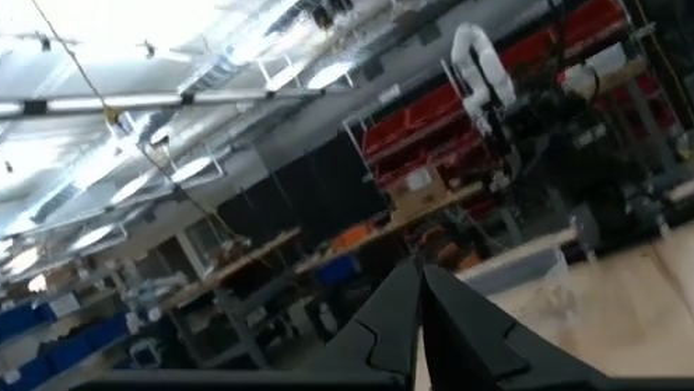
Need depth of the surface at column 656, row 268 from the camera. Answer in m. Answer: It's roughly 0.552 m from the lens.
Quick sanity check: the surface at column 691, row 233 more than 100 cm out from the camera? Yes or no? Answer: No
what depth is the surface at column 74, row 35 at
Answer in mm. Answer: Roughly 3462 mm.
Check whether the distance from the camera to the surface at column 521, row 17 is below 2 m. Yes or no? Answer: No
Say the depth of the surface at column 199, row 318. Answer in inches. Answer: Its depth is about 157.0 in.
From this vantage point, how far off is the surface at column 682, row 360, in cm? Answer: It's about 37.8 cm away.
